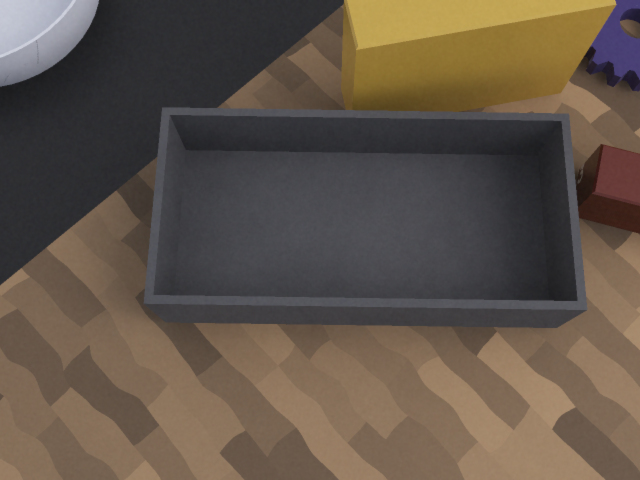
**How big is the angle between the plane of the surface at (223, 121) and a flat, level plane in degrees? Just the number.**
90

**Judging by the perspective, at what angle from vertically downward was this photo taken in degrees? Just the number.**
17

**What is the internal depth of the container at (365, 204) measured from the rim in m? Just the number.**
0.029

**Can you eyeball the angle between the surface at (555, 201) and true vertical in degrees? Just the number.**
0

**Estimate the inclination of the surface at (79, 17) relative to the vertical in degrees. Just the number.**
8

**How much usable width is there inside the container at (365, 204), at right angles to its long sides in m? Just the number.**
0.064

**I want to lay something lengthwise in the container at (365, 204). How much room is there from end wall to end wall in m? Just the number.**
0.137

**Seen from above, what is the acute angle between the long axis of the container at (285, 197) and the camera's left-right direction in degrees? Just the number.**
1

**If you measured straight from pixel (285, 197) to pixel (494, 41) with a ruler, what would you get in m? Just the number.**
0.094

